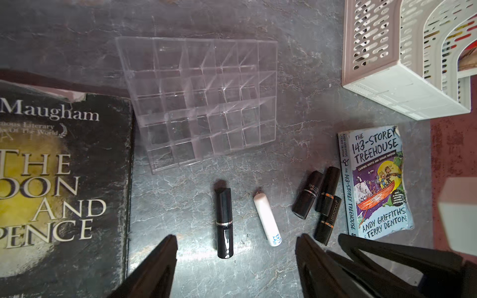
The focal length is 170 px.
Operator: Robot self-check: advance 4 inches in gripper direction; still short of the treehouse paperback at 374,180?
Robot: Yes
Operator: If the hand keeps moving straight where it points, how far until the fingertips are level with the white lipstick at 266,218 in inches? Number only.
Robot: 4.0
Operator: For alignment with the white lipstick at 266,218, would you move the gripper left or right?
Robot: right
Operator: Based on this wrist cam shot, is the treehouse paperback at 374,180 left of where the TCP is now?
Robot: No
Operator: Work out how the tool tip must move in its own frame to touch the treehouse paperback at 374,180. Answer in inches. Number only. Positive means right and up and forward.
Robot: (10.4, -4.3, 7.8)
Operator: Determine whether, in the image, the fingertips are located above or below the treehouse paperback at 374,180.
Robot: Below
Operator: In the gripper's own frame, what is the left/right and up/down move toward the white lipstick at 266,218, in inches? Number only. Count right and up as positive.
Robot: (1.6, -3.8)
